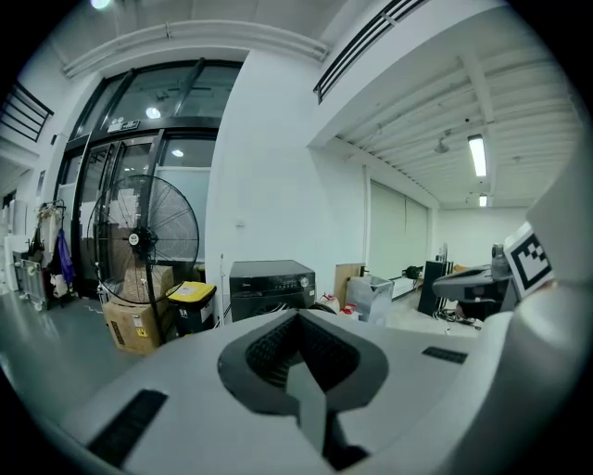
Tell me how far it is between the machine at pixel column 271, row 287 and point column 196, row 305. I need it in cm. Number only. 81
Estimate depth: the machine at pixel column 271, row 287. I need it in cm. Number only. 87
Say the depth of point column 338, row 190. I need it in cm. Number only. 198
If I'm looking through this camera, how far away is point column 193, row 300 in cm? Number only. 101
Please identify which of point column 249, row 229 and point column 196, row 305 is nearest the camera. point column 196, row 305
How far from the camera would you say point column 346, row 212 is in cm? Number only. 206
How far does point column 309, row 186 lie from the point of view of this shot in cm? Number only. 180
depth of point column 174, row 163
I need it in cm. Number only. 148
